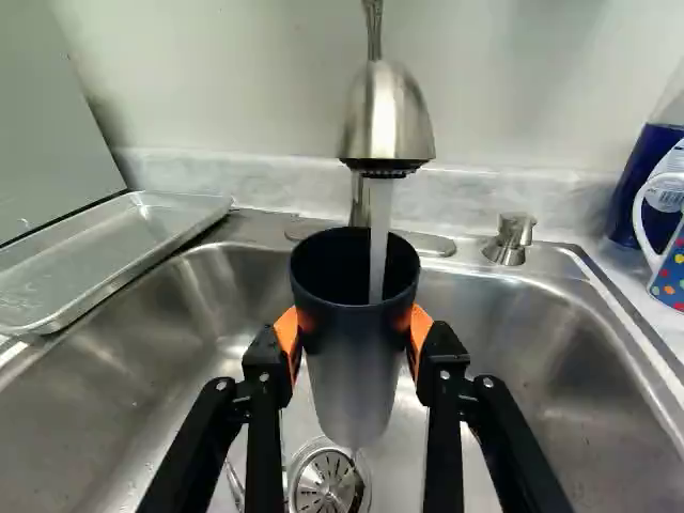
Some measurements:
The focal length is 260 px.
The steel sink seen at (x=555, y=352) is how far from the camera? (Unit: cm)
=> 30.7cm
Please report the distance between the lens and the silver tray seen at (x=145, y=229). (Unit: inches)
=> 17.1in
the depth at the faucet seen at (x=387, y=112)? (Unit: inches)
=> 4.7in
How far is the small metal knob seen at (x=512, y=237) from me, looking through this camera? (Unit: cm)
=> 32.5cm
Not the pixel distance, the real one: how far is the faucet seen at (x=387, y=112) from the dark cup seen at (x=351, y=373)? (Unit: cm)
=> 13.1cm
